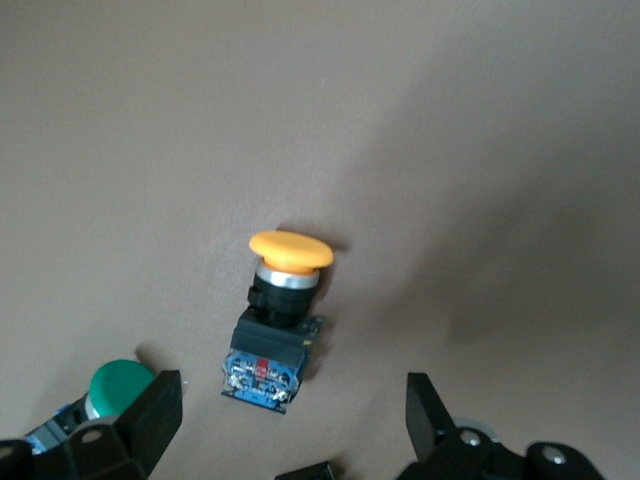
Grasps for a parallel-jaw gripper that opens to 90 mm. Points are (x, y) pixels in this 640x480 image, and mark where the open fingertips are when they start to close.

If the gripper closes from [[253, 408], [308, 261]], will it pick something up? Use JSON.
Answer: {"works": false, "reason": "finger_hits_object"}

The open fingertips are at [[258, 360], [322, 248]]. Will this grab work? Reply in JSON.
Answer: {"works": false, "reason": "too_narrow"}

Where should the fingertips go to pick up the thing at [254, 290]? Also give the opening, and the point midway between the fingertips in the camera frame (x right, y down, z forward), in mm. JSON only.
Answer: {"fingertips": [[234, 297], [343, 331]], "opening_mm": 58, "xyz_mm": [-17, 36, 194]}

